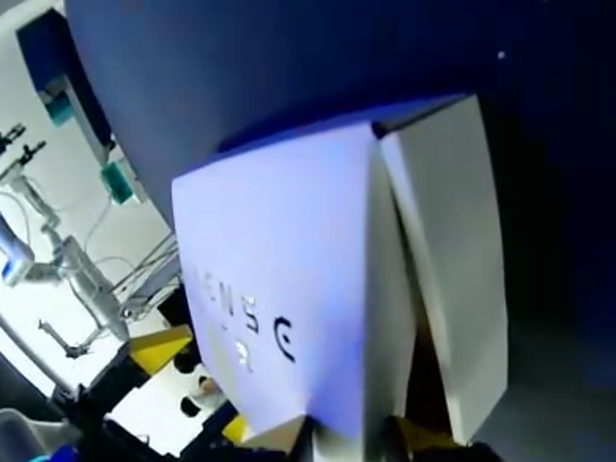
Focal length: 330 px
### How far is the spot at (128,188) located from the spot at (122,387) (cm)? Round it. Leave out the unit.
271

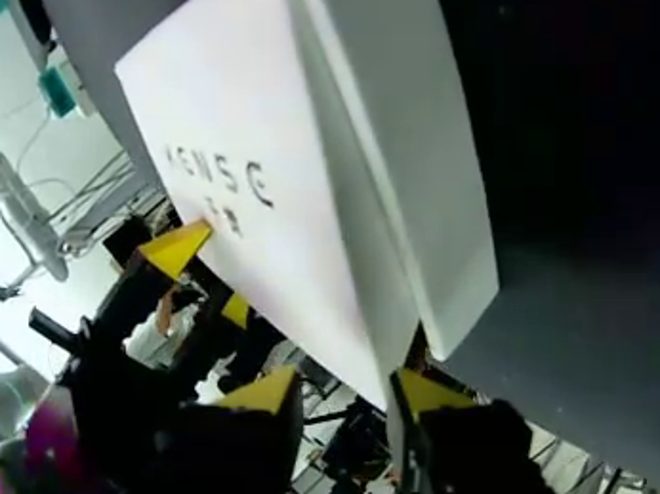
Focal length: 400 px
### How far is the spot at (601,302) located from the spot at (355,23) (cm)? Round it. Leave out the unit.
12

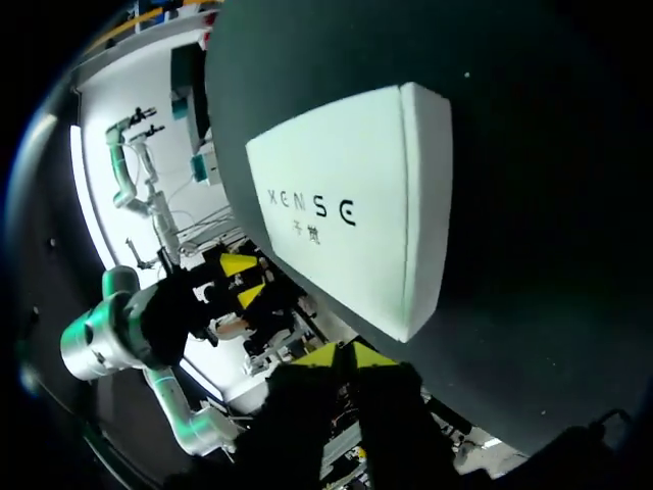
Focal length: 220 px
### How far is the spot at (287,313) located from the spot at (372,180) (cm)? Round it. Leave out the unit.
303

